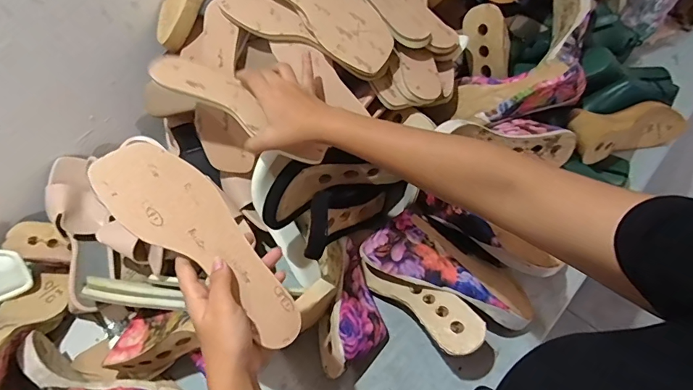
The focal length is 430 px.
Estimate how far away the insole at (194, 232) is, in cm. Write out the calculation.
Edge pixels: (100, 158), (300, 330)
Actual span: about 25.2 cm
Span in the image = sqrt((300 - 100)^2 + (330 - 158)^2) = 264 px
Distance = focal length * actual span / span in the image = 430 * 25.2 / 264 = 41.0 cm
